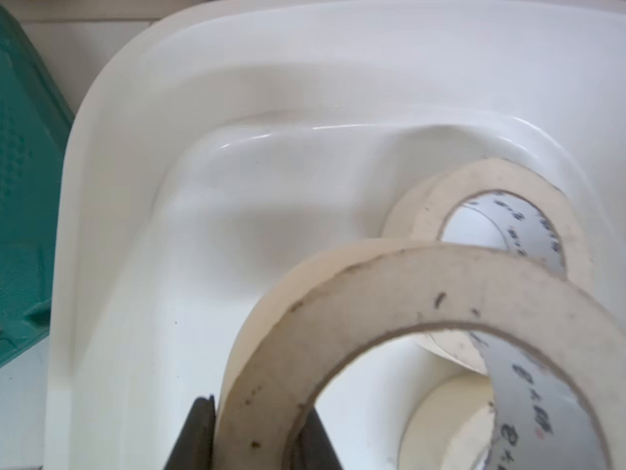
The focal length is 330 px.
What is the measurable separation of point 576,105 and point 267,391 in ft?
0.863

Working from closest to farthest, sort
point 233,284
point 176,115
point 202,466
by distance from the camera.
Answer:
point 202,466, point 176,115, point 233,284

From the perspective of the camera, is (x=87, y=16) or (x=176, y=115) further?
(x=87, y=16)

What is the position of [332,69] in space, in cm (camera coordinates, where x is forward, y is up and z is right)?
(19.2, 8.9, 0.9)

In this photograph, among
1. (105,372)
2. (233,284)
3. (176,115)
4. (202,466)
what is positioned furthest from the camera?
(233,284)

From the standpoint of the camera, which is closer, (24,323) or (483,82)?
(24,323)

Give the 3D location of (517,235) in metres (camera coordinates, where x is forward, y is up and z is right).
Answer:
(0.246, 0.000, 0.131)

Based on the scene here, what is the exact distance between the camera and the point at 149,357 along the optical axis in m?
0.191

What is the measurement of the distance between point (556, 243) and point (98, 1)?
342mm

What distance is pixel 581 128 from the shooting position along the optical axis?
24.5 cm

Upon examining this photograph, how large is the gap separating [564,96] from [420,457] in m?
0.224

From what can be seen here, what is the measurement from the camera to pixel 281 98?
202 millimetres

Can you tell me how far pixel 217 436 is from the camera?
2.63 inches

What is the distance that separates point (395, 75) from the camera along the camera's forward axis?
213mm

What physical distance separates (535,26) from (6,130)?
276 millimetres

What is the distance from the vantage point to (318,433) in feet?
0.262

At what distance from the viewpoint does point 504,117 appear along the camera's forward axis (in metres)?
0.254

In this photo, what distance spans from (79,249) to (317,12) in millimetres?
143

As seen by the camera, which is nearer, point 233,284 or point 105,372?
point 105,372

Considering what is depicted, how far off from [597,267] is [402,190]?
0.139 m

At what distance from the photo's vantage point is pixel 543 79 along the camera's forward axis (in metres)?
0.229

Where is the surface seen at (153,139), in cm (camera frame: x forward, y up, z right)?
(16.5, 4.9, -8.6)

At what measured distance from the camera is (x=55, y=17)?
206 mm
